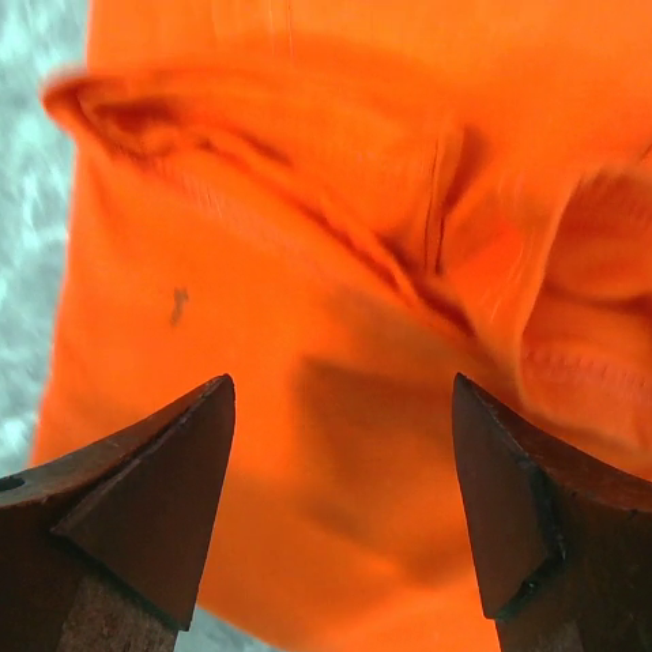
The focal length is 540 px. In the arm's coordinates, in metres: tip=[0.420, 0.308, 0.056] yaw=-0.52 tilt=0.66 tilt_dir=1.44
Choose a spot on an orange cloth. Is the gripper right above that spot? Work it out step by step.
Orange cloth: pixel (346, 203)
Where the gripper would land: (363, 362)
Offset right in the image ≈ -0.006 m
Offset up in the image ≈ 0.050 m
Image right, in the arm's axes = (cos(yaw), sin(yaw)) = (cos(-0.52), sin(-0.52)) = (0.868, -0.497)
Image up, in the arm's axes = (-sin(yaw), cos(yaw)) = (0.497, 0.868)
Move = offset right × image right + offset up × image up = -0.006 × (0.868, -0.497) + 0.050 × (0.497, 0.868) = (0.020, 0.046) m
Target = tip + move = (0.420, 0.308) + (0.020, 0.046) = (0.440, 0.354) m
Distance to move = √(0.020² + 0.046²) = 0.050 m
Lined up (within 0.02 m)? 0.050 ≥ 0.02, so no
